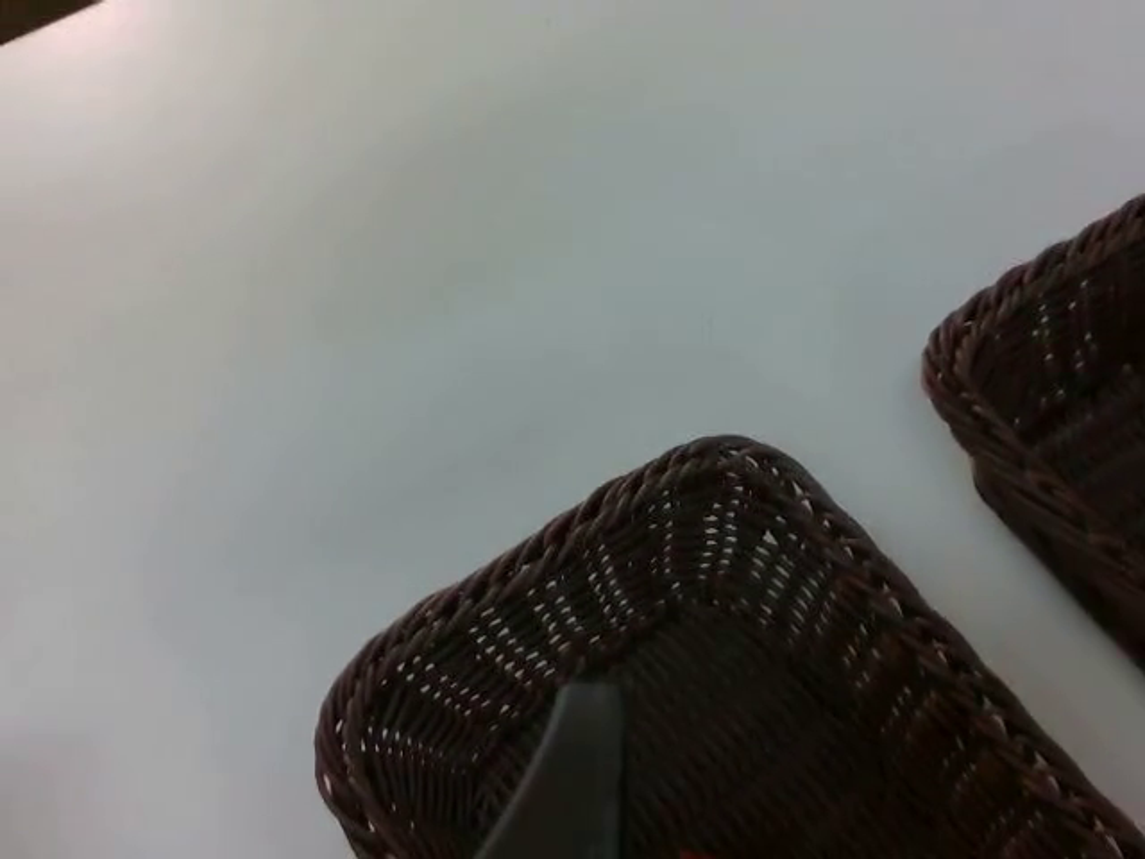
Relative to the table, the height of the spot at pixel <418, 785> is 0.034 m.
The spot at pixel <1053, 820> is 0.052 m above the table.
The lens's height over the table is 0.402 m.
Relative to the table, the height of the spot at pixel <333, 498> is 0.000 m.
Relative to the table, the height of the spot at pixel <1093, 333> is 0.037 m.
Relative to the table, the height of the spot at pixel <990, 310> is 0.073 m.
